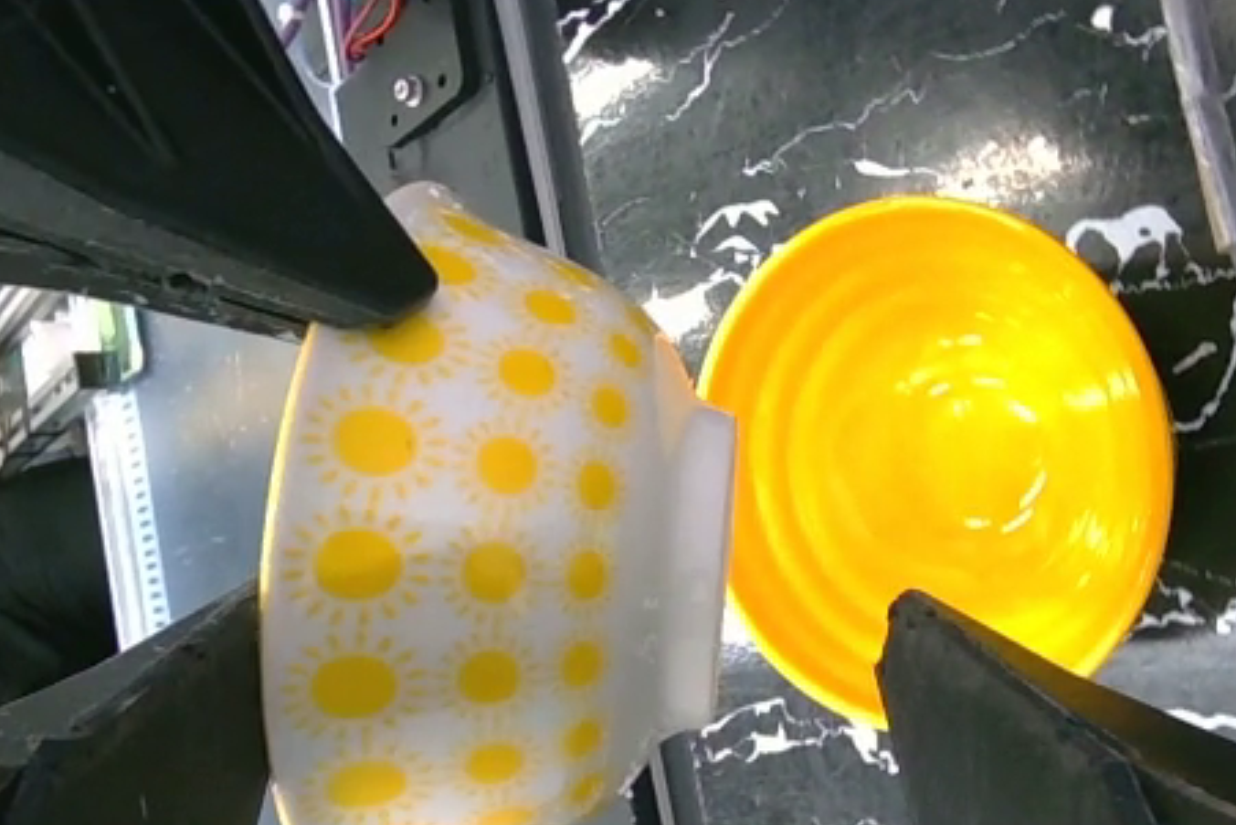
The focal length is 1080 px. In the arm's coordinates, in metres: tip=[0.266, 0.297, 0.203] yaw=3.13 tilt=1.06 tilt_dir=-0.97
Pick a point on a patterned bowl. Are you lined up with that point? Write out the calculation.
Patterned bowl: pixel (491, 582)
Spot straight below the gripper: (579, 617)
Error right in the picture ≈ -0.003 m
Error up in the picture ≈ 0.006 m
Picture right, in the arm's axes = (cos(yaw), sin(yaw)) = (cos(3.13), sin(3.13)) = (-1.000, 0.012)
Picture up, in the arm's axes = (-sin(yaw), cos(yaw)) = (-0.012, -1.000)
Move = error right * picture right + error up * picture up = -0.003 * (-1.000, 0.012) + 0.006 * (-0.012, -1.000) = (0.003, -0.006) m
Target = tip + move = (0.266, 0.297) + (0.003, -0.006) = (0.269, 0.291) m
Length of the move = sqrt(0.003^2 + (-0.006)^2) = 0.007 m
Lined up (within 0.02 m)? 0.007 < 0.02, so yes
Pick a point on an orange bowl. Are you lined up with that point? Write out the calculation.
Orange bowl: pixel (944, 396)
Spot straight below the gripper: (579, 617)
Error right in the picture ≈ -0.035 m (as if seen from straight overhead; perspective puts the point's pixel right of the landing spot)
Error up in the picture ≈ 0.031 m
Picture right, in the arm's axes = (cos(yaw), sin(yaw)) = (cos(3.13), sin(3.13)) = (-1.000, 0.012)
Picture up, in the arm's axes = (-sin(yaw), cos(yaw)) = (-0.012, -1.000)
Move = error right * picture right + error up * picture up = -0.035 * (-1.000, 0.012) + 0.031 * (-0.012, -1.000) = (0.035, -0.031) m
Target = tip + move = (0.266, 0.297) + (0.035, -0.031) = (0.301, 0.266) m
Length of the move = sqrt(0.035^2 + (-0.031)^2) = 0.047 m
Lined up (within 0.02 m)? 0.047 >= 0.02, so no
